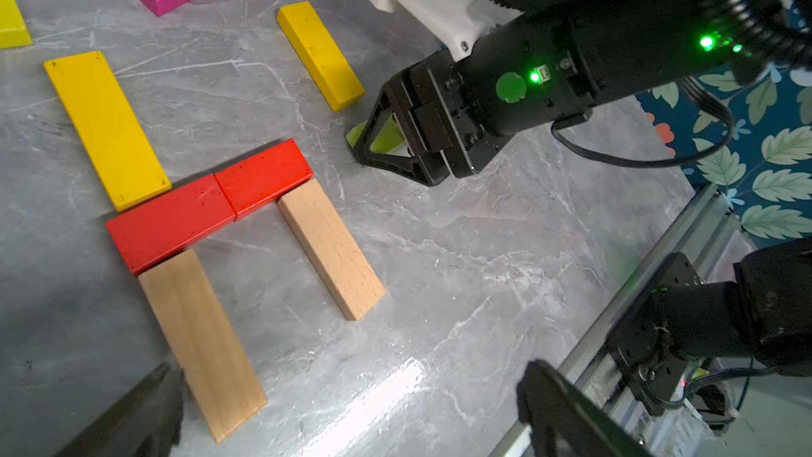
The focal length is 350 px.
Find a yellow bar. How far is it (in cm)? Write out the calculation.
Location: (312, 42)
Opposite edges: (289, 4), (351, 104)
Span in the image = √((351 - 289)² + (104 - 4)²) = 118 px
Real span ≈ 9.3 cm
Depth = focal length · real span / span in the image = 350 · 9.3 / 118 = 27.6 cm
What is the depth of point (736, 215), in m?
0.551
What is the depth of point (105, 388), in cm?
17.2
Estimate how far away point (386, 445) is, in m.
0.219
